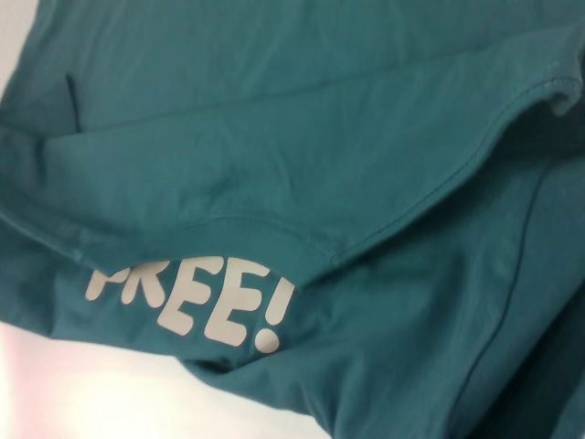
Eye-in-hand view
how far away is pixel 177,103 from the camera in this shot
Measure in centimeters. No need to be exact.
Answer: Pixel 177,103 lies at roughly 39 cm from the camera.
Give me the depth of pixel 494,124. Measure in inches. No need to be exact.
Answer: Pixel 494,124 is at a depth of 10 in.
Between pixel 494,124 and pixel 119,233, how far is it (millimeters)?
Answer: The estimated distance from pixel 494,124 to pixel 119,233 is 264 mm.
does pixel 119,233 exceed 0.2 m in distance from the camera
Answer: yes
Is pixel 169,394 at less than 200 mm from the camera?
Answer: no
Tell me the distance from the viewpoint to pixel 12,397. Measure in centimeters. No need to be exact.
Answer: The depth of pixel 12,397 is 47 cm.
